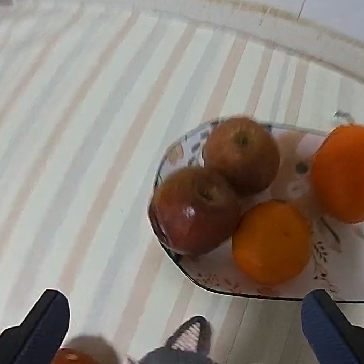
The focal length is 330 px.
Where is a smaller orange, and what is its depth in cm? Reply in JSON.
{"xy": [271, 238], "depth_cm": 23.0}
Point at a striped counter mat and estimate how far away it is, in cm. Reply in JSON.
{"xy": [53, 138], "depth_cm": 31.9}
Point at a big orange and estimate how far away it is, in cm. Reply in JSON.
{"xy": [354, 172], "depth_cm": 23.0}
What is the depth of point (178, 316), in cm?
26.5
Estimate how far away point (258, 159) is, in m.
0.24
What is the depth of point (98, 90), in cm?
34.0
